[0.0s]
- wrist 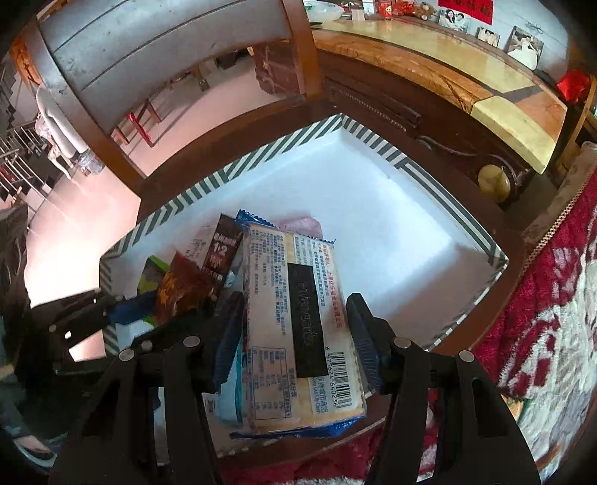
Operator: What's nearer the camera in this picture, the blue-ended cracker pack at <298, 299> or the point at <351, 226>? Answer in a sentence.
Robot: When the blue-ended cracker pack at <298, 299> and the point at <351, 226> are compared by distance to the camera, the closer is the blue-ended cracker pack at <298, 299>.
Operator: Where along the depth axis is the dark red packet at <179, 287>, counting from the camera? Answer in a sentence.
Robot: The distance from the camera to the dark red packet at <179, 287> is 13.1 cm.
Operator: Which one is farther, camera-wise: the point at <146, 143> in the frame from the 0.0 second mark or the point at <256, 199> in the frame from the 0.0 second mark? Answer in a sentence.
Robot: Given the point at <146, 143> in the frame from the 0.0 second mark and the point at <256, 199> in the frame from the 0.0 second mark, the farther one from the lens is the point at <146, 143> in the frame from the 0.0 second mark.
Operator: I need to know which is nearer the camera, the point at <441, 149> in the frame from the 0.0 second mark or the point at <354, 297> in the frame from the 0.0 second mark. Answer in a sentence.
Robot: Out of the point at <441, 149> in the frame from the 0.0 second mark and the point at <354, 297> in the frame from the 0.0 second mark, closest to the camera is the point at <354, 297> in the frame from the 0.0 second mark.
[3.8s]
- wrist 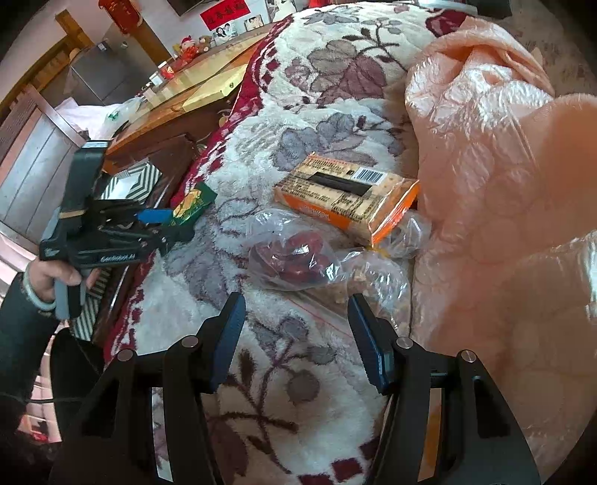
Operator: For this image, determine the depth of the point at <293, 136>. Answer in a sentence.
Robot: The camera is separated from the point at <293, 136> by 26.9 cm.
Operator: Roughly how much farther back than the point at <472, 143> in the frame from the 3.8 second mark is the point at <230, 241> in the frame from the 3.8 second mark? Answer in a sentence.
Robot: Behind the point at <472, 143> in the frame from the 3.8 second mark, at a greater camera distance, sits the point at <230, 241> in the frame from the 3.8 second mark, by 11.7 cm.
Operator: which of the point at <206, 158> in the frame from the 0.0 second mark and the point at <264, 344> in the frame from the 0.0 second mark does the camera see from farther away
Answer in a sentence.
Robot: Of the point at <206, 158> in the frame from the 0.0 second mark and the point at <264, 344> in the frame from the 0.0 second mark, the one farther from the camera is the point at <206, 158> in the frame from the 0.0 second mark.
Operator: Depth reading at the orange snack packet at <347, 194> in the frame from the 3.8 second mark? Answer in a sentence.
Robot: Along the camera's viewing axis, the orange snack packet at <347, 194> in the frame from the 3.8 second mark is 16.3 cm out.
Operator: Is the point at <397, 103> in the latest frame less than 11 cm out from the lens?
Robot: No.
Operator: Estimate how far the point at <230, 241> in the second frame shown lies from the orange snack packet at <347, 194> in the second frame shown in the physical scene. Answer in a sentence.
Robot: The straight-line distance between the orange snack packet at <347, 194> in the second frame shown and the point at <230, 241> in the second frame shown is 12.3 cm.
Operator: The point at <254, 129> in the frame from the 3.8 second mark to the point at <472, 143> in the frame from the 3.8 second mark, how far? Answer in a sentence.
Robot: Taking depth into account, the point at <254, 129> in the frame from the 3.8 second mark and the point at <472, 143> in the frame from the 3.8 second mark are 29.3 cm apart.
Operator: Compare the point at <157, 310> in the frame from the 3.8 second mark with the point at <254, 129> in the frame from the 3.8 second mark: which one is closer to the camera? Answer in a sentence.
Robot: When the point at <157, 310> in the frame from the 3.8 second mark and the point at <254, 129> in the frame from the 3.8 second mark are compared by distance to the camera, the closer is the point at <157, 310> in the frame from the 3.8 second mark.
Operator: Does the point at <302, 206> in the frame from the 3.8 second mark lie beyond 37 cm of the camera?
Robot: No.
